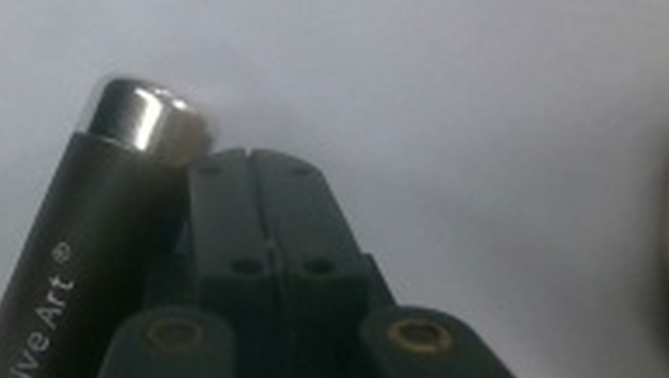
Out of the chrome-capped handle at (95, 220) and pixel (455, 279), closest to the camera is the chrome-capped handle at (95, 220).
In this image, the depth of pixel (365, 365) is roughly 2.7 in.
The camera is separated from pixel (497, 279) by 4.5 in.
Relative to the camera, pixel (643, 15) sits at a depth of 4.8 in.
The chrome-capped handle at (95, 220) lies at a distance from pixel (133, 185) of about 0.3 in.
